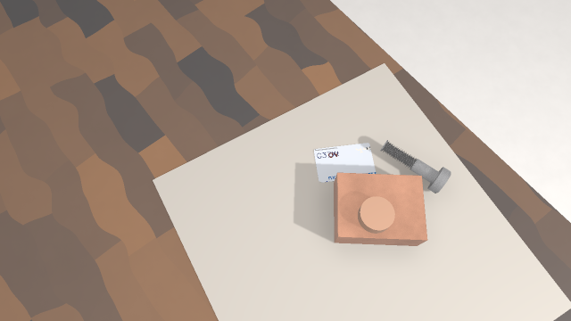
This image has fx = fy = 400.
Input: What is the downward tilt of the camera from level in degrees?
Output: 69°
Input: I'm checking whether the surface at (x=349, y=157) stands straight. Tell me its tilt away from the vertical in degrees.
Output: 90°
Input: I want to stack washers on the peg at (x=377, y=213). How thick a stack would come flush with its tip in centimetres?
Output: 2.0 centimetres
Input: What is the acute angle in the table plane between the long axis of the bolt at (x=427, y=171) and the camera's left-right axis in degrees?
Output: 36°
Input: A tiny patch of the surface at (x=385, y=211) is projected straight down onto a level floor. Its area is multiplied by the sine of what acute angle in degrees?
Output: 90°
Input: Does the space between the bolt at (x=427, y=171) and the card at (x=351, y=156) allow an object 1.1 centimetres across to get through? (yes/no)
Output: yes
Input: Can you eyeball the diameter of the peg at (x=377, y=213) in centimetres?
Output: 4.4 centimetres
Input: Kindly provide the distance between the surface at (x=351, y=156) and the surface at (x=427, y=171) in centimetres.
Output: 11.0 centimetres
